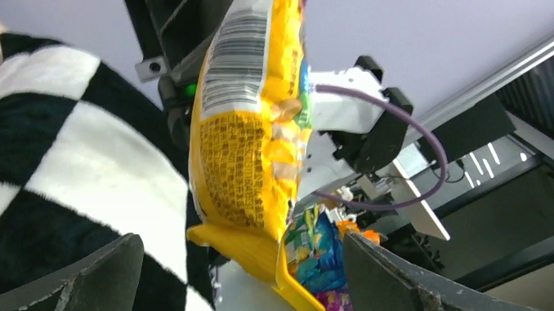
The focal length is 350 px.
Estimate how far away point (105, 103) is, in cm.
39.8
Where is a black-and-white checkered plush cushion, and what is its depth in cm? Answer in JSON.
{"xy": [33, 175], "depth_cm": 27.5}
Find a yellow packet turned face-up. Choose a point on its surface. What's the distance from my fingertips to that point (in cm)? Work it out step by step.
Where the fingertips would meet: at (241, 242), depth ~ 14.9 cm
Yellow packet turned face-up: at (252, 106), depth ~ 10.6 cm
Ahead = object depth - fingertip depth = 10.6 - 14.9 = -4.3 cm
Right of the fingertips ~ 0.3 cm
Down from the fingertips ~ -4.6 cm
Straight-line distance = sqrt(ahead**2 + right**2 + down**2) = sqrt((-4.3)**2 + 0.3**2 + (-4.6)**2) = 6.3 cm
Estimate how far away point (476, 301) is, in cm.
7.8
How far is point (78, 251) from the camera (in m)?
0.25
